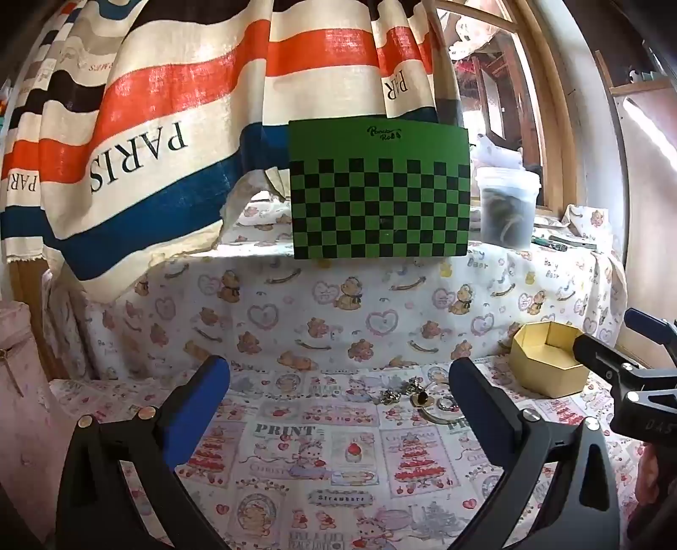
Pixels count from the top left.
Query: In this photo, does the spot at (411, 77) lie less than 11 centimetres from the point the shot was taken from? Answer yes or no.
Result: no
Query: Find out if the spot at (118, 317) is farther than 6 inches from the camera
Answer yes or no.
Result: yes
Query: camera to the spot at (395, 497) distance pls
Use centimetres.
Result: Maybe 13.1 centimetres.
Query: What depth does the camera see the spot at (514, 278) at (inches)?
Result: Roughly 10.5 inches.
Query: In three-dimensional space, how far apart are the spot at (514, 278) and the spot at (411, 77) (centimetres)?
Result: About 29.4 centimetres.
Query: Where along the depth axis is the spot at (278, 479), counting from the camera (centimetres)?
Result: Depth: 14.7 centimetres.
